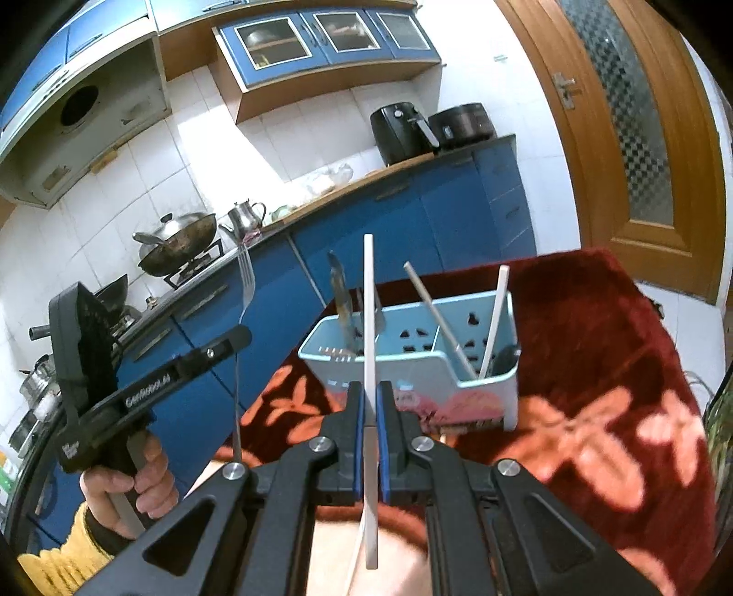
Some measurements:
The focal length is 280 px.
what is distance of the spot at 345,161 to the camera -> about 1230 millimeters
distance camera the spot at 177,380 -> about 136 millimeters
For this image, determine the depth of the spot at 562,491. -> about 142 millimeters
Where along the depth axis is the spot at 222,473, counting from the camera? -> about 63 millimeters
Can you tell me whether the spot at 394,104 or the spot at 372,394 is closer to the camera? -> the spot at 372,394
